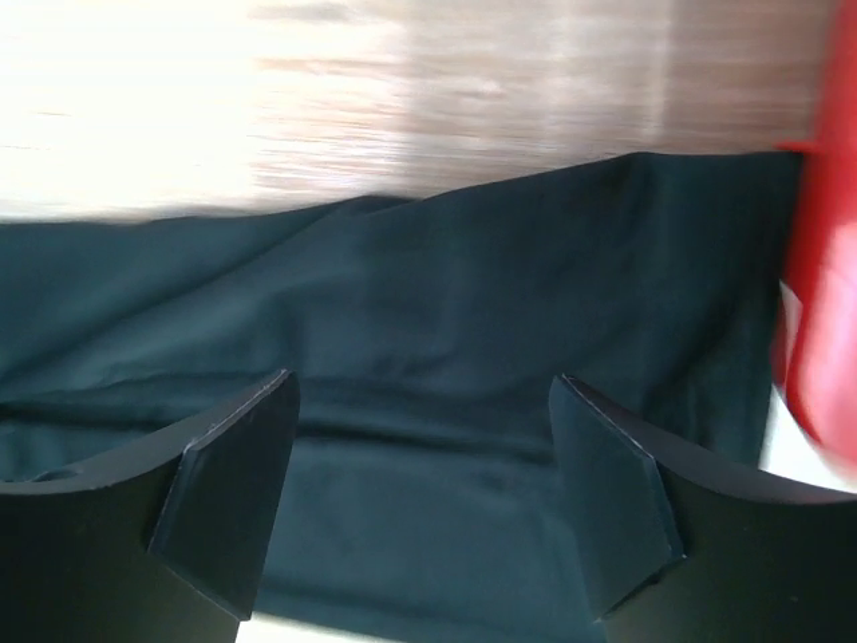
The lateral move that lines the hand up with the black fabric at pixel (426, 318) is 0.1 cm right.
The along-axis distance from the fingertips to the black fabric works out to 4.9 cm.
